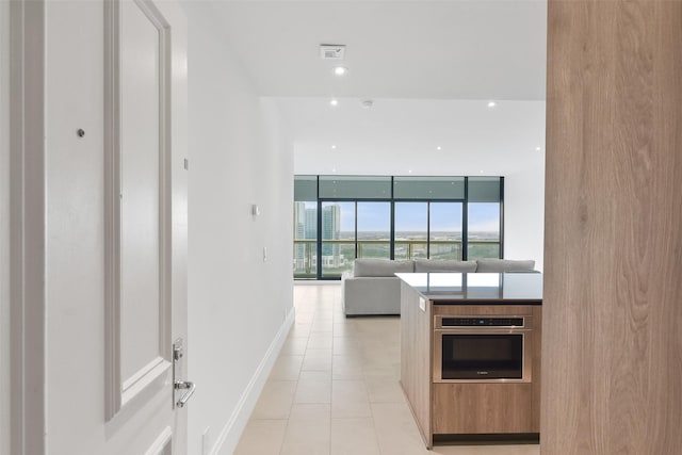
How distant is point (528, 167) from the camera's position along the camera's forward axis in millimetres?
8148

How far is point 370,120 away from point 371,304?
108 inches

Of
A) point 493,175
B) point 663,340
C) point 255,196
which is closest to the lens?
point 663,340

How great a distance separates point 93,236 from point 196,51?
53.0 inches

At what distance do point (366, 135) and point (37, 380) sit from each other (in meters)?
5.15

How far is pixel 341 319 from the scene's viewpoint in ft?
18.4

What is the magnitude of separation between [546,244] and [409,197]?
8.59m

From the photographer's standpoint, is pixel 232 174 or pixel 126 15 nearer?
pixel 126 15

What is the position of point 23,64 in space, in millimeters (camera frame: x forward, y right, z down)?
(519, -450, -231)

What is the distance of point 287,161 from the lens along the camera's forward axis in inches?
193

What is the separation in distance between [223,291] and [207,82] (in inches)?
44.2

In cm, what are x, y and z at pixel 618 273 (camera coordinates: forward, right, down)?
(81, 62, 10)

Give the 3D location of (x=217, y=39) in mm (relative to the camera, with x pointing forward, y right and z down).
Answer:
(2002, -674, -1028)

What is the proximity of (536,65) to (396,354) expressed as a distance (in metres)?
3.01

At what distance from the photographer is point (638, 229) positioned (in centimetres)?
76

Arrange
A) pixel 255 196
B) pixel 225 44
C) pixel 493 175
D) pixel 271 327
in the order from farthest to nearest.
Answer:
1. pixel 493 175
2. pixel 271 327
3. pixel 255 196
4. pixel 225 44

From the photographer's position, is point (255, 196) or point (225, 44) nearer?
point (225, 44)

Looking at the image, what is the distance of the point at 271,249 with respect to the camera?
12.1 ft

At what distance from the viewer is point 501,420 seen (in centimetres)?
230

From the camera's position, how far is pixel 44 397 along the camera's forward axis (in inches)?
21.2

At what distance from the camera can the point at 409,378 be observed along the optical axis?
9.33 ft

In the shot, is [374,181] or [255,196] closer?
[255,196]

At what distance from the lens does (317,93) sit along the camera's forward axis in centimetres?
297
